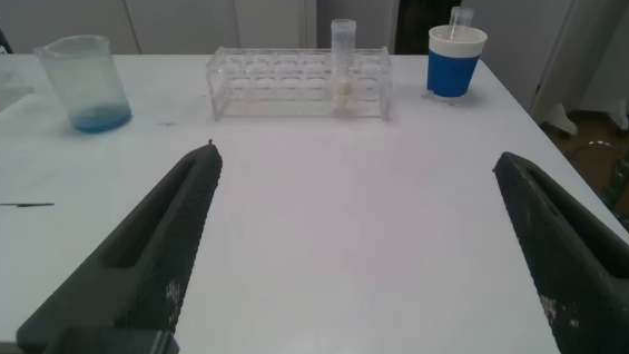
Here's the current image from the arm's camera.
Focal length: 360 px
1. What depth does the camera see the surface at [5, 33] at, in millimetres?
It's roughly 1286 mm from the lens.
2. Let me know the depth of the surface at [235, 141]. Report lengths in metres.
Roughly 0.451 m.
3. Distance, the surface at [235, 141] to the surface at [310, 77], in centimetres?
Best guess: 13.4 cm.
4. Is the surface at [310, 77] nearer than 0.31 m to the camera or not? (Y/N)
N
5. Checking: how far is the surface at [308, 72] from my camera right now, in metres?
0.499 m or so.
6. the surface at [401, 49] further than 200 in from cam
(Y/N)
N
